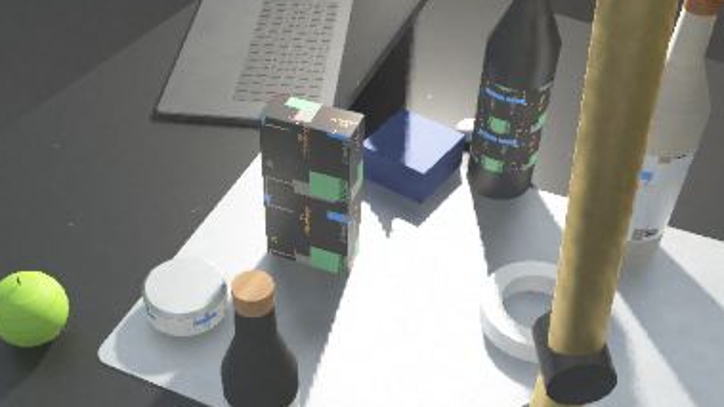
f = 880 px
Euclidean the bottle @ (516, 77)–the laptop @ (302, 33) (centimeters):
44.2
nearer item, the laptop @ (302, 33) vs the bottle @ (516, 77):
bottle
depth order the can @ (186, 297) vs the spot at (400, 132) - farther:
spot at (400, 132)
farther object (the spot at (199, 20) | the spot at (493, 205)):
spot at (199, 20)
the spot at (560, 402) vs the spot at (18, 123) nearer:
spot at (560, 402)
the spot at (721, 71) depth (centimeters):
124.4
